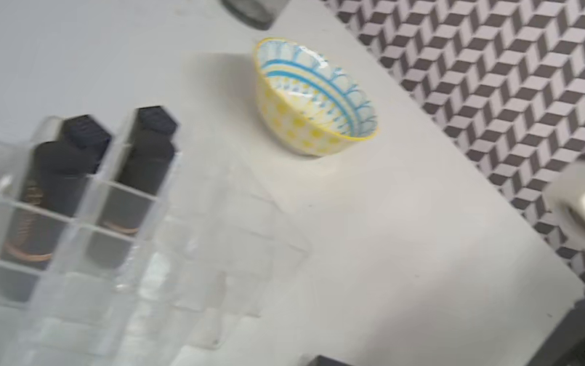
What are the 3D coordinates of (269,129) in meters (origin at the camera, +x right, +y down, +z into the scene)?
(-0.014, -0.046, 0.484)

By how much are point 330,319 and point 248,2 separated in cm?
36.9

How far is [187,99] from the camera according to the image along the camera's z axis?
0.46 meters

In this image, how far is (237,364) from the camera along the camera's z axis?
304 millimetres

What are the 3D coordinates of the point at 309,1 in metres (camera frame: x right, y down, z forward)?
(0.036, -0.252, 0.758)

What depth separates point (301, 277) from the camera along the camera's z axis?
373mm

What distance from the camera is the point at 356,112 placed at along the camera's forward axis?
48.7 centimetres

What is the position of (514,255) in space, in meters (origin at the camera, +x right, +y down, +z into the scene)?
(0.276, 0.086, 0.559)

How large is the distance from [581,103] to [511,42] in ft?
0.42

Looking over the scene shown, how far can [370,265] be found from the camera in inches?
16.44

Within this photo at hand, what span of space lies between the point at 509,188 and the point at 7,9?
1.964ft

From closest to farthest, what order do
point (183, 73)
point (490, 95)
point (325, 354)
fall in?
point (325, 354), point (183, 73), point (490, 95)

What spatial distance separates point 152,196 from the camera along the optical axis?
0.911ft

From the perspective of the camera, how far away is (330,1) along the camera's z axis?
804 mm

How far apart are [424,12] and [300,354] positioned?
55.3 cm

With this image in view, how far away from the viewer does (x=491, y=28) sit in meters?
0.66

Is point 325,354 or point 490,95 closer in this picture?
point 325,354

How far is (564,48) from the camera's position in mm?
603

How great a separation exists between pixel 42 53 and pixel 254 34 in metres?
0.24

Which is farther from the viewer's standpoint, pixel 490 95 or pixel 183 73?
pixel 490 95

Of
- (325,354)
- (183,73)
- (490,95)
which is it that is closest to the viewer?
(325,354)

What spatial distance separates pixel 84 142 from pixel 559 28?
594 millimetres
